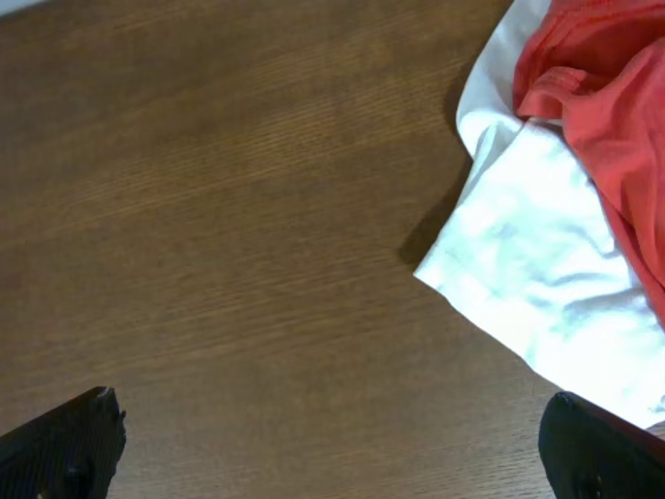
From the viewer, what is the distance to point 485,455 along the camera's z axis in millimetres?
245

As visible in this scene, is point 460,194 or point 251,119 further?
point 251,119

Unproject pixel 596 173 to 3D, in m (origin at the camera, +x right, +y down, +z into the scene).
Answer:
(0.130, -0.037, 0.219)

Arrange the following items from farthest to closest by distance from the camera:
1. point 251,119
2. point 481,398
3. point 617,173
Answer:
point 251,119 → point 481,398 → point 617,173

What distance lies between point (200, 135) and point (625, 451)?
0.259 m

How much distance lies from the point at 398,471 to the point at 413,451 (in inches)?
0.58

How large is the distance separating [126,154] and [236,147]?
7.1cm

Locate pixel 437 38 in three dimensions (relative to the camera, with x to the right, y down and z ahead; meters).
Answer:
(0.060, -0.120, 0.254)

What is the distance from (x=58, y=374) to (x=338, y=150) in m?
0.224

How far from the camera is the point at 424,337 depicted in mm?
251

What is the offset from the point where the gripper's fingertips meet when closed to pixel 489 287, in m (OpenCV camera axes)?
(0.083, -0.014, 0.142)

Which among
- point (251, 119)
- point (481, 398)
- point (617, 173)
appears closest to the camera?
point (617, 173)

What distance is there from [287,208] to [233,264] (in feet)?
0.152

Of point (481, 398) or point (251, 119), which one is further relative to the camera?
point (251, 119)

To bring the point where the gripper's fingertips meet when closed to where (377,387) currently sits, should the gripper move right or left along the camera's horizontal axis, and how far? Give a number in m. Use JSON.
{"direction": "right", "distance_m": 0.026}

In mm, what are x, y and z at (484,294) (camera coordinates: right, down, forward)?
(80, 24, 237)

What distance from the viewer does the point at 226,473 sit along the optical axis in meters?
0.265

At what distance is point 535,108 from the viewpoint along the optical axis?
226 mm

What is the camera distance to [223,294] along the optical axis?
0.880ft

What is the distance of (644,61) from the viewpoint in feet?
0.676

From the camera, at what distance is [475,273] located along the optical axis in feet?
0.778

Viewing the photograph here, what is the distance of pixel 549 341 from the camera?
23.3 cm

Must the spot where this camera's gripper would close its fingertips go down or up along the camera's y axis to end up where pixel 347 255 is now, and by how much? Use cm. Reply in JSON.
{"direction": "up", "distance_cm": 3.1}

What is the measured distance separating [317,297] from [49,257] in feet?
0.576

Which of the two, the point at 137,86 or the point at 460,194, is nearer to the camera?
the point at 460,194

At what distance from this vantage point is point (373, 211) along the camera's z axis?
257mm

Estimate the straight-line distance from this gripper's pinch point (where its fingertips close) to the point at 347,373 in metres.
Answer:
0.166
